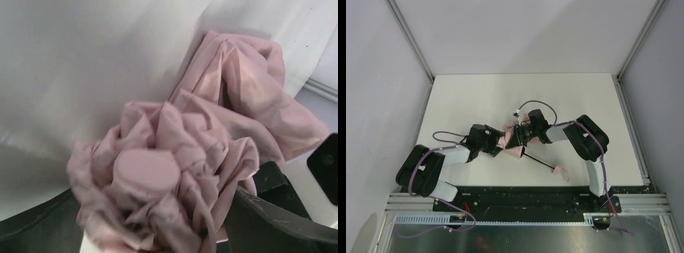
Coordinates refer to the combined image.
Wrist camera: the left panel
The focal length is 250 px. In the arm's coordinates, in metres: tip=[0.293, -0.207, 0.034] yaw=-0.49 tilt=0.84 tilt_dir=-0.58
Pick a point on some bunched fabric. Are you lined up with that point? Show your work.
Bunched fabric: pixel (161, 193)
Spot straight below the gripper: (119, 157)
Error right in the image ~ -0.020 m (measured in the arm's xy plane; from this camera angle, the point appears right of the landing spot)
Error up in the image ~ 0.047 m (measured in the arm's xy plane; from this camera angle, the point appears below the landing spot)
Image right, in the arm's axes = (cos(yaw), sin(yaw)) = (cos(-0.49), sin(-0.49)) = (0.882, -0.471)
Image up, in the arm's axes = (-sin(yaw), cos(yaw)) = (0.471, 0.882)
Move = error right * image right + error up * image up = -0.020 * (0.882, -0.471) + 0.047 * (0.471, 0.882) = (0.004, 0.051) m
Target = tip + move = (0.293, -0.207) + (0.004, 0.051) = (0.297, -0.156) m
Length of the move = sqrt(0.004**2 + 0.051**2) = 0.051 m
Lined up (within 0.02 m)? 0.051 >= 0.02, so no
